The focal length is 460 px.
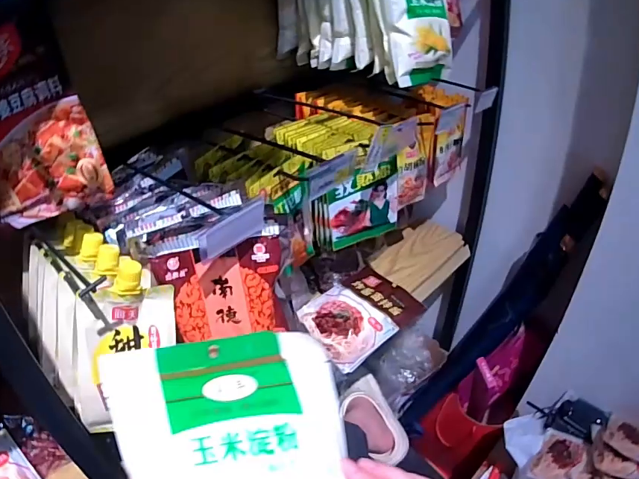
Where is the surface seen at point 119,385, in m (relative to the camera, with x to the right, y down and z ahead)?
(-0.120, 0.085, 0.247)

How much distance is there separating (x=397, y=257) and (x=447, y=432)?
481mm

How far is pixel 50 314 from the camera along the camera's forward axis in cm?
43.5

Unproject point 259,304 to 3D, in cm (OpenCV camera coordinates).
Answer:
(-6.7, 7.3, 50.8)

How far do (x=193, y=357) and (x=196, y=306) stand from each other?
228 millimetres

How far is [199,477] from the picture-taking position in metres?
0.216

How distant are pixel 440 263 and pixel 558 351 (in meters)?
0.327

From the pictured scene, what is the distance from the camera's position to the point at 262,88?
2.525 ft

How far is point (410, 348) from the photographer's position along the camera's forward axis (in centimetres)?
129.9

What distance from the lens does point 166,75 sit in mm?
662

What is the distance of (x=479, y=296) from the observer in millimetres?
1255

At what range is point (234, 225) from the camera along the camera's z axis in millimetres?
443

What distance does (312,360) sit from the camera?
30.4 centimetres

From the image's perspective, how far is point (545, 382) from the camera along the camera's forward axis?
35.44 inches

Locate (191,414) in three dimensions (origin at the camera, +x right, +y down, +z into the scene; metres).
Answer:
(-0.072, 0.100, 0.243)

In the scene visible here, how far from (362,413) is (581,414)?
490 millimetres
